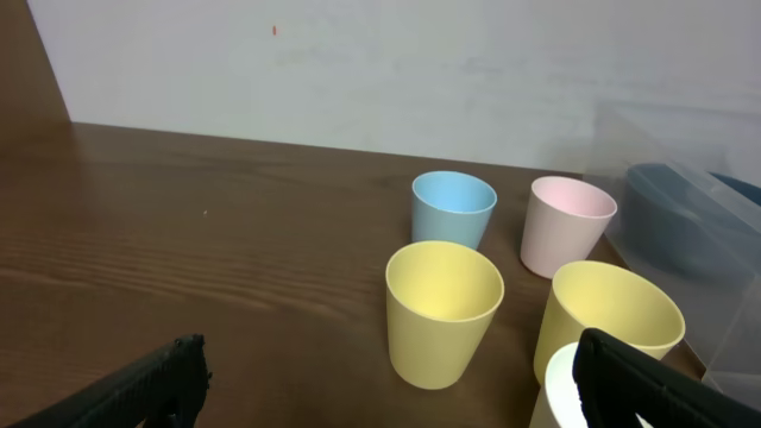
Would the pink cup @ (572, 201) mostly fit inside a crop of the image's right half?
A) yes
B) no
A)

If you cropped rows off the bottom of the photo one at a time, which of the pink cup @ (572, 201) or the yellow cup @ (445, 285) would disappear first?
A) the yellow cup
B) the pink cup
A)

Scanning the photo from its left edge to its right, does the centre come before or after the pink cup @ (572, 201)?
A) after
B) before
B)

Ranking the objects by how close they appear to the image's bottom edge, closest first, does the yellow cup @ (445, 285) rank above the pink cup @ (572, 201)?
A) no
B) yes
B)

